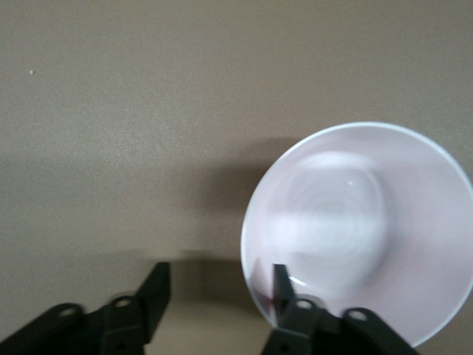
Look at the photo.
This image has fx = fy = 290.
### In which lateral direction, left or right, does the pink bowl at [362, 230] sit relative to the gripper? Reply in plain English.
Going by the photo, right.

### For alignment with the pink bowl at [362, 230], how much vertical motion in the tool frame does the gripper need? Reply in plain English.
Just 2.9 cm up.

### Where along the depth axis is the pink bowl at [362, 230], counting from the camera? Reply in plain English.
18.0 cm.

